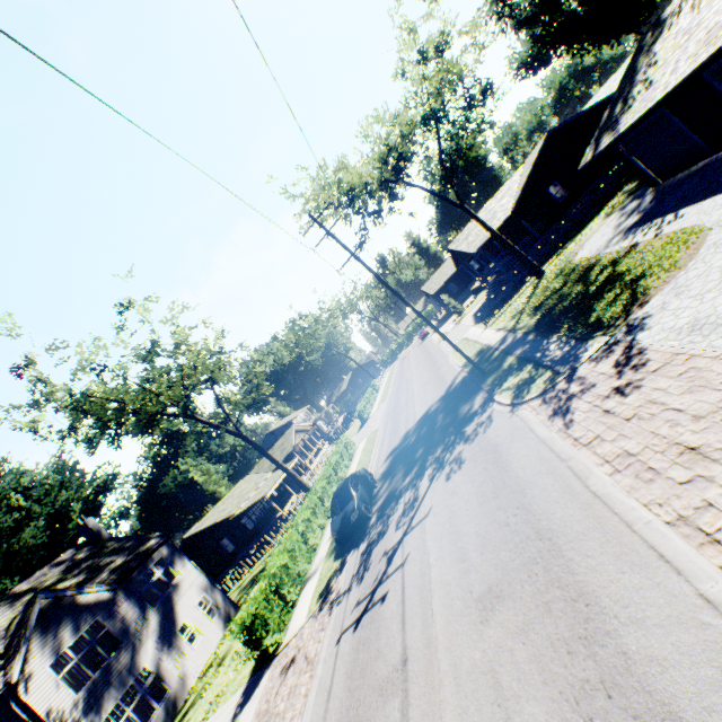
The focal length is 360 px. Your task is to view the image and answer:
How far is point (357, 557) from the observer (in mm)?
14141

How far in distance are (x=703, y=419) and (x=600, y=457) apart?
186 cm

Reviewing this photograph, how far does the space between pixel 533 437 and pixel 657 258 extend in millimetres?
7776

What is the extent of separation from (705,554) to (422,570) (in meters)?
6.61

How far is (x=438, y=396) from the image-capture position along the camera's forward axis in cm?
2342

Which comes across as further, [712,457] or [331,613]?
[331,613]

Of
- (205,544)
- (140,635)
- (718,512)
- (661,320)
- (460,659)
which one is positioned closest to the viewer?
(718,512)

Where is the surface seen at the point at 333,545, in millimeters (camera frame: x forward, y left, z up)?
(17562, 1345, -8973)

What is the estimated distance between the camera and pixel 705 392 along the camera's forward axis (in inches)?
255

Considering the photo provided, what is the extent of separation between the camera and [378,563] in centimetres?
1222

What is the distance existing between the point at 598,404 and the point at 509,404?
4.37 meters

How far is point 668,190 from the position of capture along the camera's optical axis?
54.6 feet

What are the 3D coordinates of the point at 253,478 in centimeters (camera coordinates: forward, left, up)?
(4831, 1442, -1578)

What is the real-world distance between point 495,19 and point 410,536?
44.3 m

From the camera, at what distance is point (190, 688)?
768 inches

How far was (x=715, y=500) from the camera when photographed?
4977mm

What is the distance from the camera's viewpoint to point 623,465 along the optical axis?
6750 mm

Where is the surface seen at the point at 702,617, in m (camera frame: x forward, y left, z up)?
(4.18, -3.95, -2.97)

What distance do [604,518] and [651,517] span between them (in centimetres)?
81

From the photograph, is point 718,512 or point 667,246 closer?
point 718,512

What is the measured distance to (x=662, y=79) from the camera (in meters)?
13.8

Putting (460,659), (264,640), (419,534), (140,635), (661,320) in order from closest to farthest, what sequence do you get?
(460,659) < (661,320) < (419,534) < (264,640) < (140,635)

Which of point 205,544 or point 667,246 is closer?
point 667,246
